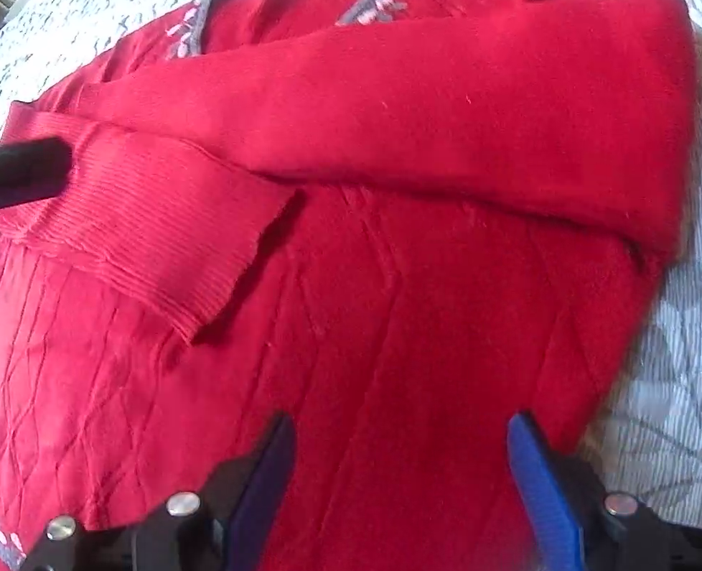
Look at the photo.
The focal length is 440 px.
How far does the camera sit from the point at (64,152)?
about 14.4 cm
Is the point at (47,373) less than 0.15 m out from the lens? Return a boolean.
false
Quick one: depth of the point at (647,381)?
about 13.1 cm
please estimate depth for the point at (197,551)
about 6.7 cm
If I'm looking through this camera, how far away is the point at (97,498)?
about 19.8 cm
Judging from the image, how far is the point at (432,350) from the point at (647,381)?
about 8.3 cm
